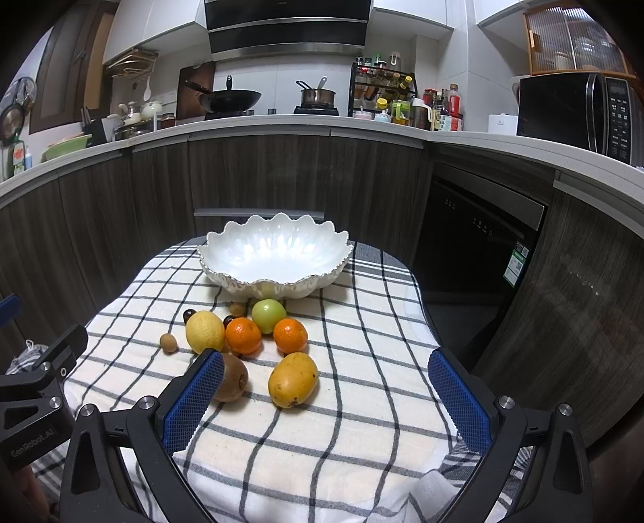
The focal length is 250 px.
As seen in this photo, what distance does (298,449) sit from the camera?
0.20 meters

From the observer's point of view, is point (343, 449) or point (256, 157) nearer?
point (343, 449)

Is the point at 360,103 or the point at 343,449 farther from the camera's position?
the point at 360,103

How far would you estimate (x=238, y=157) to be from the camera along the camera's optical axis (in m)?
0.85

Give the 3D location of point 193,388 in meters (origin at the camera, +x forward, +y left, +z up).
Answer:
(0.076, 0.049, -0.042)

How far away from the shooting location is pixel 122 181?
81.5 centimetres

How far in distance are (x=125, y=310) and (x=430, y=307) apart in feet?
2.92

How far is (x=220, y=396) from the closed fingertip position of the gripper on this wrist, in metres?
0.16

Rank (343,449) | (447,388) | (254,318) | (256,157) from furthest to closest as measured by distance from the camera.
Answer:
(256,157)
(254,318)
(343,449)
(447,388)

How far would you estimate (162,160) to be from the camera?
0.83 m

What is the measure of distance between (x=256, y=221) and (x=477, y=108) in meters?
0.99

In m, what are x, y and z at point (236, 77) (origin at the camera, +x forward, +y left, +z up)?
(1.071, 0.546, 1.208)

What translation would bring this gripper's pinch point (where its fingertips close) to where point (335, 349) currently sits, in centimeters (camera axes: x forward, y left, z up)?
(19.3, -1.1, -6.0)

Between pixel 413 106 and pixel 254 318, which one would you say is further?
pixel 413 106

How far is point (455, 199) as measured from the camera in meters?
0.65

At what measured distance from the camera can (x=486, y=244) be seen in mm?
500

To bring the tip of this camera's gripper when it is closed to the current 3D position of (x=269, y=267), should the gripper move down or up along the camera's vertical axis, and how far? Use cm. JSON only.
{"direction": "up", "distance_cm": 5.5}

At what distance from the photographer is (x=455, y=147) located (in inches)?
24.47

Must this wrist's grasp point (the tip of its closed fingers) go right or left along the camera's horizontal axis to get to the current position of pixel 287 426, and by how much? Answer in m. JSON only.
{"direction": "left", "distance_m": 0.040}

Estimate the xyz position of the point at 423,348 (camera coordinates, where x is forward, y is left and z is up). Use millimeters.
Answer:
(327, -140, -103)

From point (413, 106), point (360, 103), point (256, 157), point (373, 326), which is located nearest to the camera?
point (373, 326)

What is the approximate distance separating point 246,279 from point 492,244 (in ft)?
1.76

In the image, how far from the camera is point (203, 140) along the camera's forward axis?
0.81m

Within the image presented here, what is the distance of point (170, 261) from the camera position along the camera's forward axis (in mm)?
483

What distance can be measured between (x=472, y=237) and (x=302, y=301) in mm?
473

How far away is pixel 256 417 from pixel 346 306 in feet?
0.76

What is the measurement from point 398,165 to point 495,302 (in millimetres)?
633
